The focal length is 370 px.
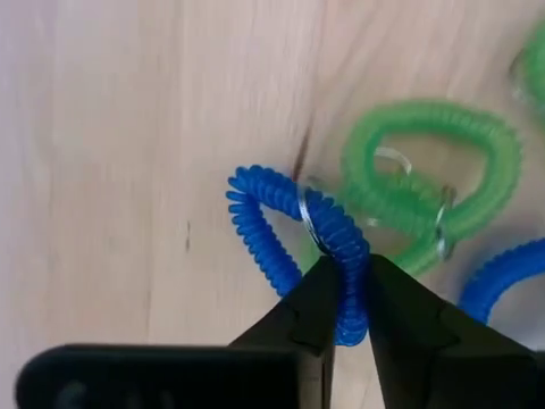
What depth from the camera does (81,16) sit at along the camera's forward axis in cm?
13.6

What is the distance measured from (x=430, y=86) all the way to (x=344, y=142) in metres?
0.03

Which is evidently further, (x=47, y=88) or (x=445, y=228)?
(x=47, y=88)

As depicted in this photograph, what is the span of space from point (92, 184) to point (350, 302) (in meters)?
0.11

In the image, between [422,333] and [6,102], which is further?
[6,102]

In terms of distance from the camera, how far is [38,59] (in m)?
0.14

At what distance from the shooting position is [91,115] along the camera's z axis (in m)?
0.14

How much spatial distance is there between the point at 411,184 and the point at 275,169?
0.05 metres

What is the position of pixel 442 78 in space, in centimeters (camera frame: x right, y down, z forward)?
(5.5, -4.1, 11.4)

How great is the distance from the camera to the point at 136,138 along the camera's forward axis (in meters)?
0.14

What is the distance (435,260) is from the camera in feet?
0.37

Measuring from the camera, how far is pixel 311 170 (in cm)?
12.9

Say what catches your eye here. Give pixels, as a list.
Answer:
- blue spring keychain (303, 228)

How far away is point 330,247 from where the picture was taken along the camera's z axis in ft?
0.33

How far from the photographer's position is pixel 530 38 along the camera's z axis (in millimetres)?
106

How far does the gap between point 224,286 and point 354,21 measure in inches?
4.18

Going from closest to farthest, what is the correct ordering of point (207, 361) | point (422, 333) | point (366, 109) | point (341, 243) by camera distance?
point (207, 361), point (422, 333), point (341, 243), point (366, 109)

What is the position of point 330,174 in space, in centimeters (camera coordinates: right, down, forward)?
(2.1, -1.1, 12.8)
